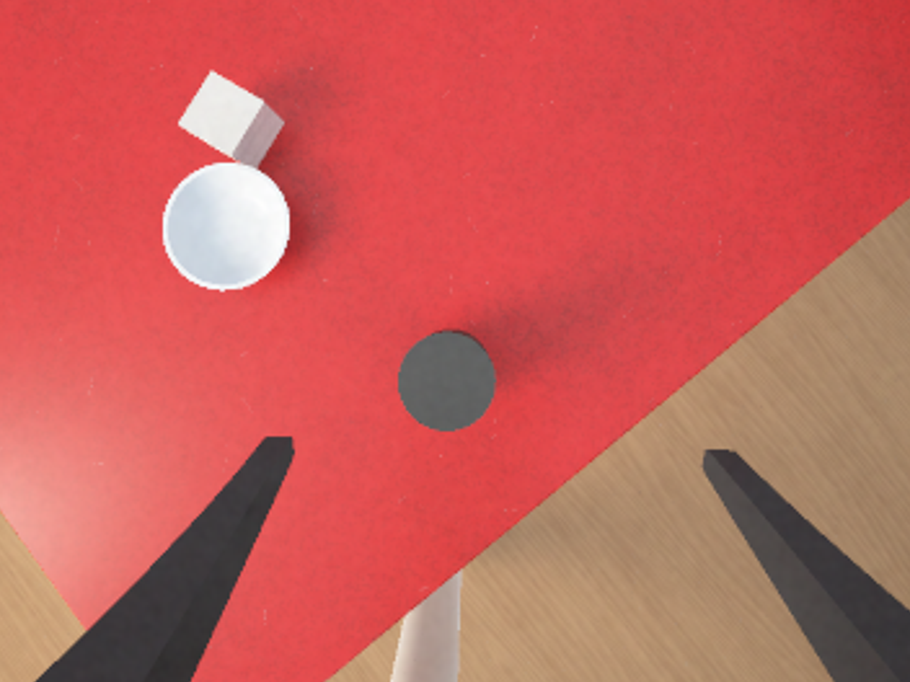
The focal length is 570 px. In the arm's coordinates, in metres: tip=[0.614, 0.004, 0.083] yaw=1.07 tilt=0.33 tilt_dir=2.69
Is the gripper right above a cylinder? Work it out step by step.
Cylinder: at (445, 381)
Where the gripper would land: (481, 374)
Offset right in the picture ≈ -0.017 m
Offset up in the picture ≈ -0.004 m
Picture right, in the arm's axes = (cos(yaw), sin(yaw)) = (cos(1.07), sin(1.07)) = (0.480, 0.877)
Picture up, in the arm's axes = (-sin(yaw), cos(yaw)) = (-0.877, 0.480)
Move = offset right * picture right + offset up * picture up = -0.017 * (0.480, 0.877) + (-0.004) * (-0.877, 0.480) = (-0.005, -0.017) m
Target = tip + move = (0.614, 0.004) + (-0.005, -0.017) = (0.609, -0.013) m
Length of the move = sqrt((-0.005)^2 + (-0.017)^2) = 0.018 m
Lined up (within 0.02 m)? 0.018 < 0.02, so yes
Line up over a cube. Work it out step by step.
Cube: at (231, 120)
Where the gripper would land: (481, 374)
Offset right in the picture ≈ -0.153 m
Offset up in the picture ≈ 0.144 m
Picture right, in the arm's axes = (cos(yaw), sin(yaw)) = (cos(1.07), sin(1.07)) = (0.480, 0.877)
Picture up, in the arm's axes = (-sin(yaw), cos(yaw)) = (-0.877, 0.480)
Move = offset right * picture right + offset up * picture up = -0.153 * (0.480, 0.877) + 0.144 * (-0.877, 0.480) = (-0.200, -0.065) m
Target = tip + move = (0.614, 0.004) + (-0.200, -0.065) = (0.414, -0.061) m
Length of the move = sqrt((-0.200)^2 + (-0.065)^2) = 0.210 m
Lined up before the move (within 0.02 m)? 0.210 >= 0.02, so no
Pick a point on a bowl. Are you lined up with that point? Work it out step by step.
Bowl: at (226, 226)
Where the gripper would land: (481, 374)
Offset right in the picture ≈ -0.168 m
Offset up in the picture ≈ 0.084 m
Picture right, in the arm's axes = (cos(yaw), sin(yaw)) = (cos(1.07), sin(1.07)) = (0.480, 0.877)
Picture up, in the arm's axes = (-sin(yaw), cos(yaw)) = (-0.877, 0.480)
Move = offset right * picture right + offset up * picture up = -0.168 * (0.480, 0.877) + 0.084 * (-0.877, 0.480) = (-0.154, -0.107) m
Target = tip + move = (0.614, 0.004) + (-0.154, -0.107) = (0.460, -0.103) m
Length of the move = sqrt((-0.154)^2 + (-0.107)^2) = 0.188 m
Lined up (within 0.02 m)? 0.188 >= 0.02, so no
